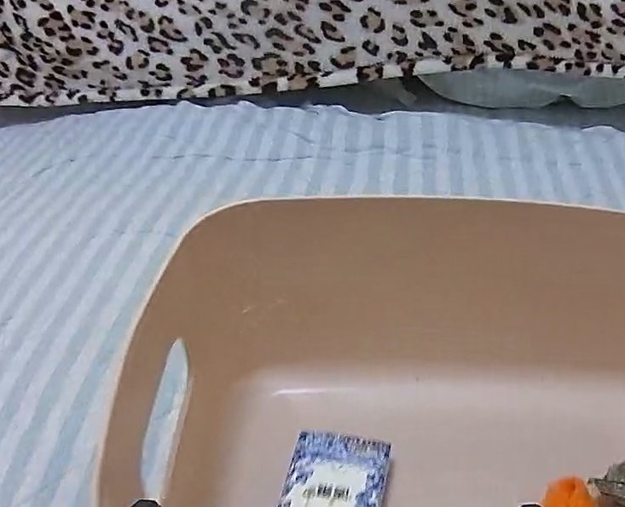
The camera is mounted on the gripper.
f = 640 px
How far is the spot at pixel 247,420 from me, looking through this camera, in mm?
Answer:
334 mm
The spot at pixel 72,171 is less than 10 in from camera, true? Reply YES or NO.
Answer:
NO
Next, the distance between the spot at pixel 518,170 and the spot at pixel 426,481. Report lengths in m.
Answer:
0.361 m
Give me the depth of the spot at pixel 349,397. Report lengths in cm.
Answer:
34.7 cm
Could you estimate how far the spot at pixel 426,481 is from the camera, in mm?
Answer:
302 mm
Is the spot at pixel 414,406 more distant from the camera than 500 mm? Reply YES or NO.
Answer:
NO
